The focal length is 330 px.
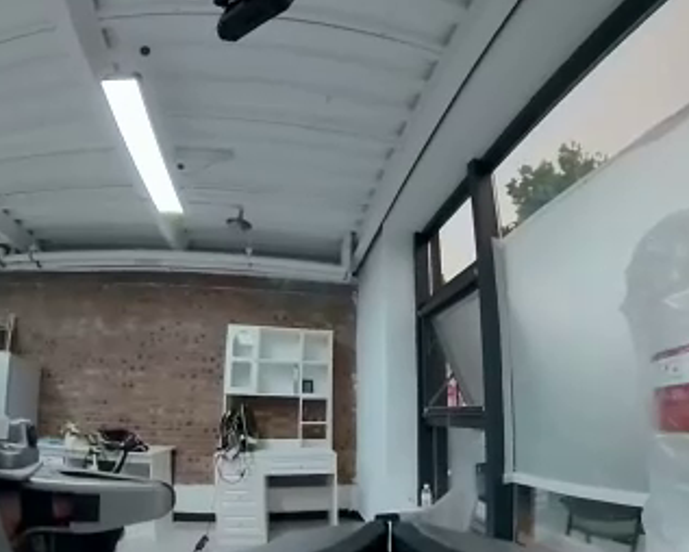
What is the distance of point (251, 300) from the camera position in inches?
135.44

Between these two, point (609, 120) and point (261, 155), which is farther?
point (261, 155)

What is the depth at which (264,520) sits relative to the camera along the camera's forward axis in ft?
6.91

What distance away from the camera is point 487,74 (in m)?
1.46

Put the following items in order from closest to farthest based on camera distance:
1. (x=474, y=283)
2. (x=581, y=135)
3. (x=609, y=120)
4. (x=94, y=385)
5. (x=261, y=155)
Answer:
(x=609, y=120), (x=581, y=135), (x=474, y=283), (x=261, y=155), (x=94, y=385)

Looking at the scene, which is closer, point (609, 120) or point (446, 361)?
point (609, 120)

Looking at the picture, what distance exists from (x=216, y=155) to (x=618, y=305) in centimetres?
258.0

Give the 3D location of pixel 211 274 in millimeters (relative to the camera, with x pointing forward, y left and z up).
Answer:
(3474, 1394, 47)

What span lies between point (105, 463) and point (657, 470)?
3.25 meters

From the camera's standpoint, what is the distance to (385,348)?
2367 millimetres

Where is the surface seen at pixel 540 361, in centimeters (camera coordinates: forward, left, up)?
(123.5, -85.1, -34.2)

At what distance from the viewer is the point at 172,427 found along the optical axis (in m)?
2.82

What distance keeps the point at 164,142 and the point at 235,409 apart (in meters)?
2.08

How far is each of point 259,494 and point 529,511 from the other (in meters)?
2.00

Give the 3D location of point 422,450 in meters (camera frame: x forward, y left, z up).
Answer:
(2.075, -0.549, -1.246)

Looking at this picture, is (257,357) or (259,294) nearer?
(257,357)

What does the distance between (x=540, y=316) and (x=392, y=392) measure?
4.200ft

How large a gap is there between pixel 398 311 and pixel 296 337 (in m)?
1.13

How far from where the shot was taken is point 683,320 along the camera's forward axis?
0.819 ft

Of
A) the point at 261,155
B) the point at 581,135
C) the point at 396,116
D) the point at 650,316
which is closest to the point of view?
the point at 650,316

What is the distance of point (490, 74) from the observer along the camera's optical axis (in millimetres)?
1451

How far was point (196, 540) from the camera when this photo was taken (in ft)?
6.58

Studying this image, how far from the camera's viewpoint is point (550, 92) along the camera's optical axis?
1.36 metres
